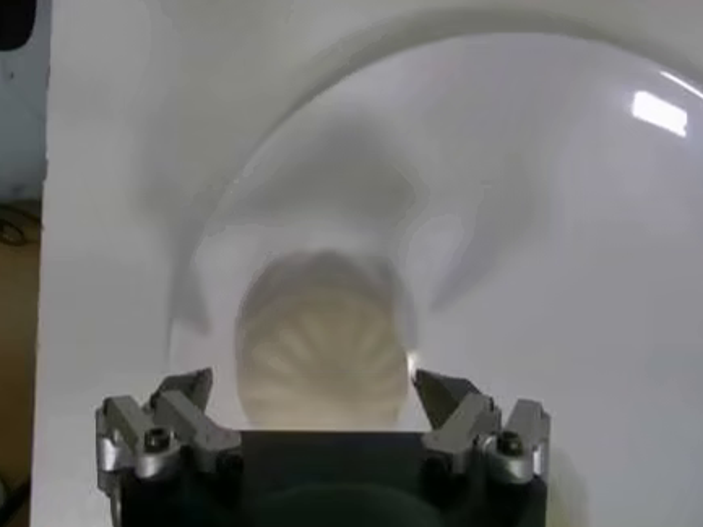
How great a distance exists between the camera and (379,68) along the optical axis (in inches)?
9.47

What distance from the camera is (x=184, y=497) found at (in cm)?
13.2

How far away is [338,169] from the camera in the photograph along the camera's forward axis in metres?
0.25

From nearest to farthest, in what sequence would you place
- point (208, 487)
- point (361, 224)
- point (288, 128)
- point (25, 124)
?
point (208, 487) < point (288, 128) < point (361, 224) < point (25, 124)

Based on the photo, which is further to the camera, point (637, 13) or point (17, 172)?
point (17, 172)

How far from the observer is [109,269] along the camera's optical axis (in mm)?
258

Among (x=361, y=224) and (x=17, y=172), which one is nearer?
(x=361, y=224)

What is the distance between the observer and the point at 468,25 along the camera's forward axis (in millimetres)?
270

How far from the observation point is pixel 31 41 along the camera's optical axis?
704mm

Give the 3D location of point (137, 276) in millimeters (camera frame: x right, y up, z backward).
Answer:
(-109, -7, -260)

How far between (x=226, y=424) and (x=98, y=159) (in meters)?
0.15

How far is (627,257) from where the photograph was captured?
279 millimetres

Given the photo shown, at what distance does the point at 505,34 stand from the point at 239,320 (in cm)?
17.9

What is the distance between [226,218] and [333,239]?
53mm

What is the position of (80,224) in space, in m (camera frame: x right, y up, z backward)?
(-0.138, 0.020, -0.256)

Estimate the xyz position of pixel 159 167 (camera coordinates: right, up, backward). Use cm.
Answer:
(-9.7, 4.8, -25.8)

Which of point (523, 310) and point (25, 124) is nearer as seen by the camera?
point (523, 310)

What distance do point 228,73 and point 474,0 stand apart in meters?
0.13

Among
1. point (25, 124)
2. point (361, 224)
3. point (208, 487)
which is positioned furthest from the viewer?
point (25, 124)

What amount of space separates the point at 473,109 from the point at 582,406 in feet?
0.52

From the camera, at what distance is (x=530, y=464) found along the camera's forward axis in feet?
0.49

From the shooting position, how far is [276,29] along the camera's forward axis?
0.26 metres

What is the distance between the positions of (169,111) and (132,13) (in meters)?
0.05
